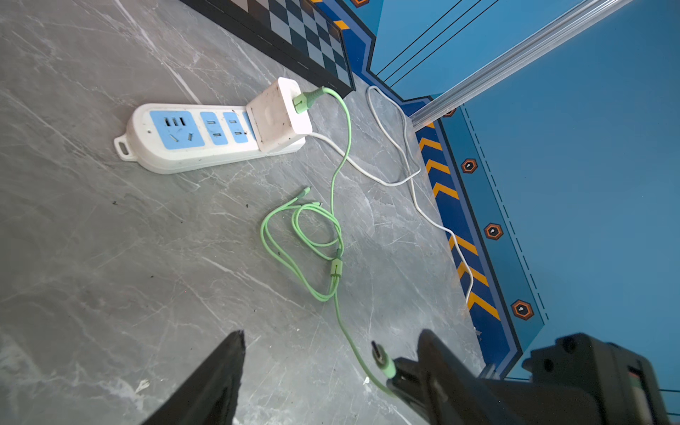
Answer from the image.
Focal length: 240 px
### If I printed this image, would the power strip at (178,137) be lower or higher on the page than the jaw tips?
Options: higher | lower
higher

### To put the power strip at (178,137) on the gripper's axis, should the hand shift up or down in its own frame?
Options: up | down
up

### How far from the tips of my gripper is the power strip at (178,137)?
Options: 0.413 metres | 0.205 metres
0.205 metres

